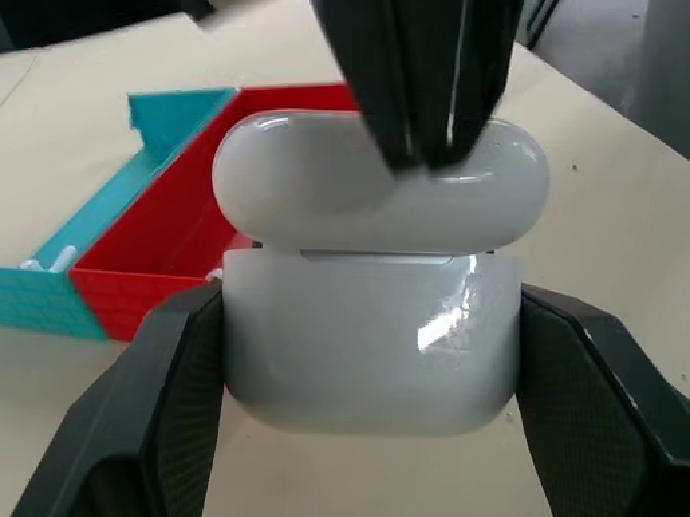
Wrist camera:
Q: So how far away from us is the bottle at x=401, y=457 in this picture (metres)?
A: I can't answer that: there isn't a bottle in the photo.
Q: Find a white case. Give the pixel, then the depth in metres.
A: x=371, y=344, 0.083m
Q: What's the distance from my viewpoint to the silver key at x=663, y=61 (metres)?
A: I don't see the silver key anywhere in the frame.
